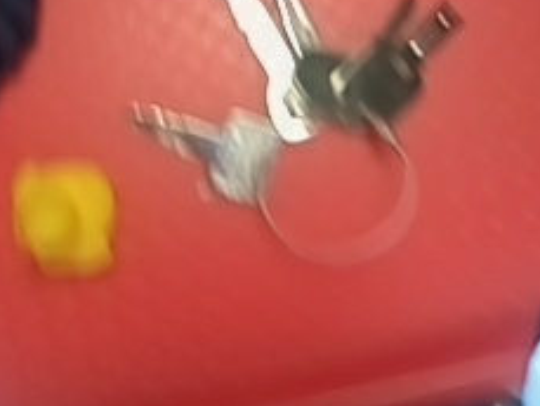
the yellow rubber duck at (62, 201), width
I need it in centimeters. Approx. 2.8 centimeters
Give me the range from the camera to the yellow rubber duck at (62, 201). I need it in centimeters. Approx. 22.6 centimeters
